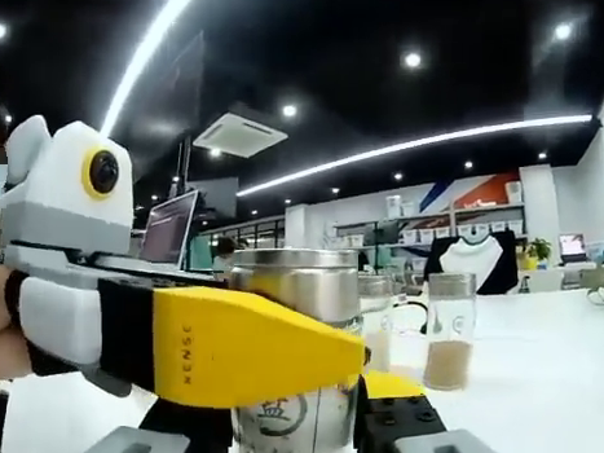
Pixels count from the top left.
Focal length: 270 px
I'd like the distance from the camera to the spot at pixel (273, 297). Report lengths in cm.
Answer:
7.2 centimeters, roughly.
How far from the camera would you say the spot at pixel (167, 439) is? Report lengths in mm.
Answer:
Roughly 47 millimeters.
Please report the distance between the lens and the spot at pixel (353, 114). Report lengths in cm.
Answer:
Approximately 345.1 centimeters.
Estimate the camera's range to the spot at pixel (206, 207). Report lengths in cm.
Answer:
The spot at pixel (206, 207) sits about 202.1 centimeters away.
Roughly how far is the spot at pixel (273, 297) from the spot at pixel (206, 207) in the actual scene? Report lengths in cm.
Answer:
Around 208.9 centimeters, point to point.
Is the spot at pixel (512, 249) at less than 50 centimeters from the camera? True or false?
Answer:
False
